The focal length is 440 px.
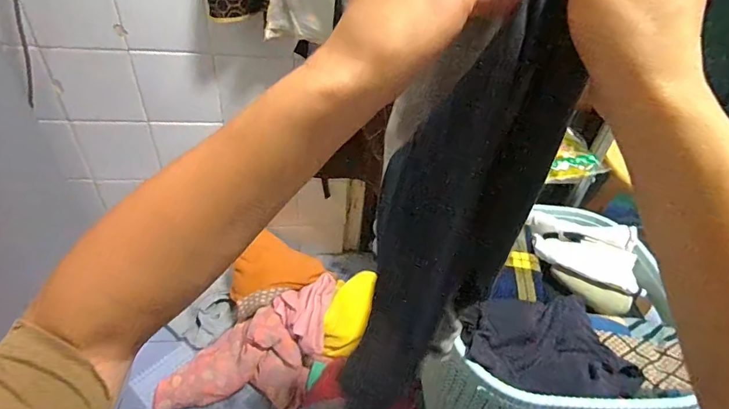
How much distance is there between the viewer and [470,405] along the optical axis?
671 millimetres

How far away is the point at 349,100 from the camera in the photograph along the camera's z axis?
0.204m

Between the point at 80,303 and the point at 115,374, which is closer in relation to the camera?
the point at 80,303

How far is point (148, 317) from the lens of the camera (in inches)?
10.12

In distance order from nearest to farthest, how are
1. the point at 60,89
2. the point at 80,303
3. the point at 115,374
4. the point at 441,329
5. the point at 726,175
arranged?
the point at 726,175, the point at 80,303, the point at 115,374, the point at 441,329, the point at 60,89

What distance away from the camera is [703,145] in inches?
7.22

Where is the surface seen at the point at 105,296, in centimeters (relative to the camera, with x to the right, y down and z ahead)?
(-13.9, 4.9, 23.2)

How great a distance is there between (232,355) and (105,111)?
1.848 ft

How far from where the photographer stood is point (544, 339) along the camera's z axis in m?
0.695

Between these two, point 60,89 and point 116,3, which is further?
point 60,89

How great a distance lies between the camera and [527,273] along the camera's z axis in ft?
2.475

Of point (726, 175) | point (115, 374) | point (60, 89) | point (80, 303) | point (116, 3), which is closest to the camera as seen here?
point (726, 175)

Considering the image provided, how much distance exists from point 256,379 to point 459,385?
428mm

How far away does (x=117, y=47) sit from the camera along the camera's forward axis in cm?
78.0

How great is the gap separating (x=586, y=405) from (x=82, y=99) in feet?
3.270

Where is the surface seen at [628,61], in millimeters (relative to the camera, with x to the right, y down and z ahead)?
(117, -63, 194)

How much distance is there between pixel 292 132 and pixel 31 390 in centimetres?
18.0

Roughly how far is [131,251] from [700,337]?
0.951 feet

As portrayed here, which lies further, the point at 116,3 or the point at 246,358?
the point at 246,358

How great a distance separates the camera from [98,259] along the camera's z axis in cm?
23.0

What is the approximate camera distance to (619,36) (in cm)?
19.3

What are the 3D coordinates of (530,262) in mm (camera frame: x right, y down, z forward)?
(292, 102, 771)

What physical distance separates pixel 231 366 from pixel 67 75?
64.4 cm
